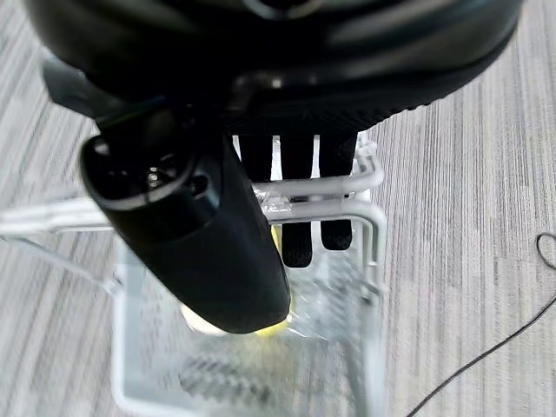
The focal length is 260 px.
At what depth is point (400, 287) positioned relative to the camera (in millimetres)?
595

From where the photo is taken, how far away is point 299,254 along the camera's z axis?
0.466 feet

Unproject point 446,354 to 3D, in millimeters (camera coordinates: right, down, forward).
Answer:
(370, 304, 568)

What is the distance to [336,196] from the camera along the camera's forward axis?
10.7 centimetres

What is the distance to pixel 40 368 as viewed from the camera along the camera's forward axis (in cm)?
53.4

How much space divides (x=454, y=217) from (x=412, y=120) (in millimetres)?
271

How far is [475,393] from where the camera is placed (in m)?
0.553

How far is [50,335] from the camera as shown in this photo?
550mm

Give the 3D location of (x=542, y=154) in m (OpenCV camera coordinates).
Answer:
(0.711, -0.163, 0.692)

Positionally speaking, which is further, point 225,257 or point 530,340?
point 530,340

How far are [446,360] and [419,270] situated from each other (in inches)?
7.74

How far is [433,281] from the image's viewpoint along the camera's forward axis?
0.602 meters

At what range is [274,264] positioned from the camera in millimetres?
76

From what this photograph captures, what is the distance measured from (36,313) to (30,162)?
1.158ft

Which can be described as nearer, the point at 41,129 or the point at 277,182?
the point at 277,182

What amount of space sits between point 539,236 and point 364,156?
0.802m

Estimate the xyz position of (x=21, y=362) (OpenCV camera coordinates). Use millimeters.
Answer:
(-534, 308, 534)

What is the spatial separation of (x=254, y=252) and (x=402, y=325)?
2.064 ft

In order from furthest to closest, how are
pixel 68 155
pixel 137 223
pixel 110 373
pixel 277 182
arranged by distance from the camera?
pixel 68 155 → pixel 110 373 → pixel 277 182 → pixel 137 223

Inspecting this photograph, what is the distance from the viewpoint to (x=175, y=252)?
0.055 m

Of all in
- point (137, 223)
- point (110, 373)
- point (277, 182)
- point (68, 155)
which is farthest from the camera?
point (68, 155)

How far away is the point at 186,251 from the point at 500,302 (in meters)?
0.788
